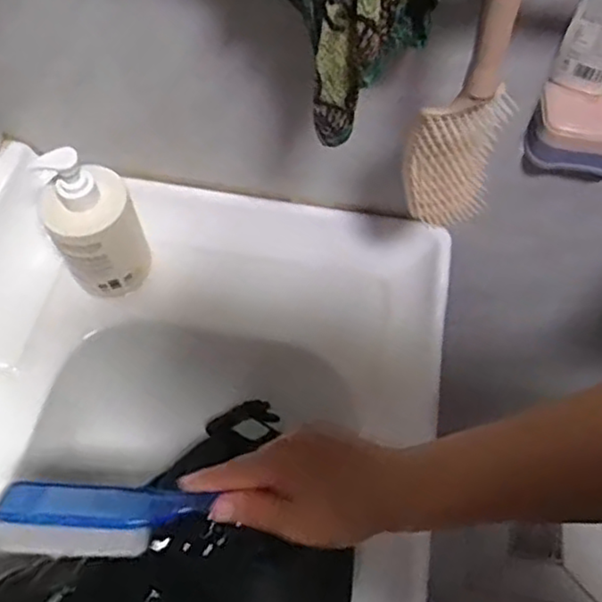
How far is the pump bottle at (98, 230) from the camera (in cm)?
60.7
